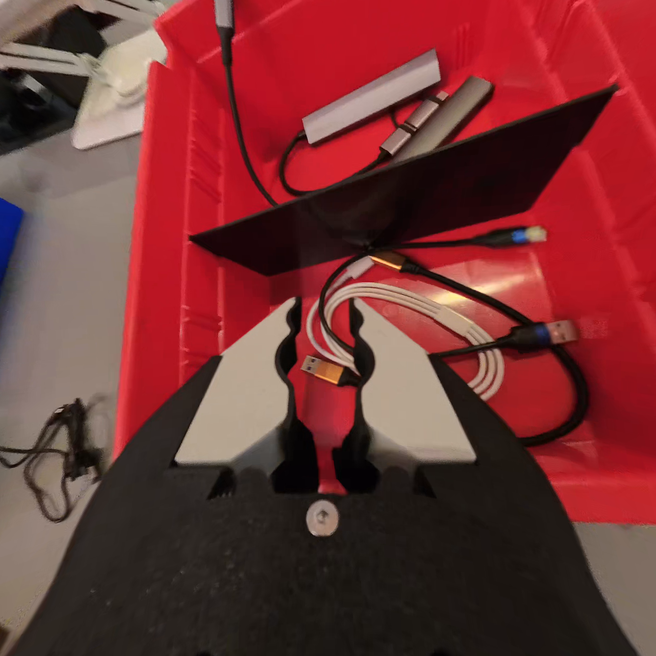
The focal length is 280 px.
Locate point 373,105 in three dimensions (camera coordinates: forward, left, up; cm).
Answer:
(21.0, -3.5, 17.0)

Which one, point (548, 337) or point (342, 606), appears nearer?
point (342, 606)

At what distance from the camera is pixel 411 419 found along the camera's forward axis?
0.235 feet

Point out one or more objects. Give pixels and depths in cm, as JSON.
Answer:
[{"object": "orange-shelled USB plug", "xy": [326, 371], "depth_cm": 18.7}, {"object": "red bin", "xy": [166, 284], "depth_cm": 14.3}, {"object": "blue-ringed USB plug", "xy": [539, 333], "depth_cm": 14.6}, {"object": "black divider", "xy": [408, 199], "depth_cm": 14.5}]

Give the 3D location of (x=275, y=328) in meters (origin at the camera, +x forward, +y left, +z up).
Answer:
(0.107, 0.020, 0.000)

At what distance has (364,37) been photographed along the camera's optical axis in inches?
7.27

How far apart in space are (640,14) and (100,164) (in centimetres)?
49.1

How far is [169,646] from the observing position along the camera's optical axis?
37 millimetres

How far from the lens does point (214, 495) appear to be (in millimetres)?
57

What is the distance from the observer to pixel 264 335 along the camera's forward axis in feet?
0.338

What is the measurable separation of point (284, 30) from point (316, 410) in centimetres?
25.3

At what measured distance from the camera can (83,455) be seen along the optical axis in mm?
250

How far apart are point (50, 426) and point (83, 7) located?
388 mm

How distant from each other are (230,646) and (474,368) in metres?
0.164

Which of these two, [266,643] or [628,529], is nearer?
[266,643]

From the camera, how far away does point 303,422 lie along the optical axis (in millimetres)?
194

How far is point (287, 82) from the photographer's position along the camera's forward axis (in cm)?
20.7

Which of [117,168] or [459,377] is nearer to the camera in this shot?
[459,377]
